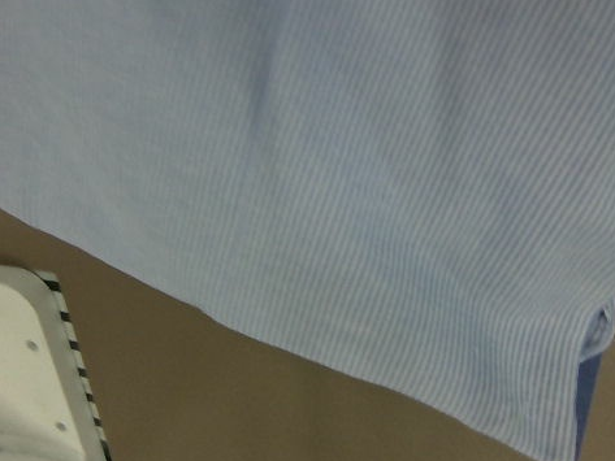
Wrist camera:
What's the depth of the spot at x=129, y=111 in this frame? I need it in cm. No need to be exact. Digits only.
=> 23
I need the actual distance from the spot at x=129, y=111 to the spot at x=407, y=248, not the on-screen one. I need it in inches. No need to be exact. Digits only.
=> 5
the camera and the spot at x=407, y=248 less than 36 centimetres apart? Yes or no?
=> Yes
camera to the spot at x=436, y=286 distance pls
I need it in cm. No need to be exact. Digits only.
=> 22
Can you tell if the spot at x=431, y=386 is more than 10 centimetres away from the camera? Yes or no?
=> Yes
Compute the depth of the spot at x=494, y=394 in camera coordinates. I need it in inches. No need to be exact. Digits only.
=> 9
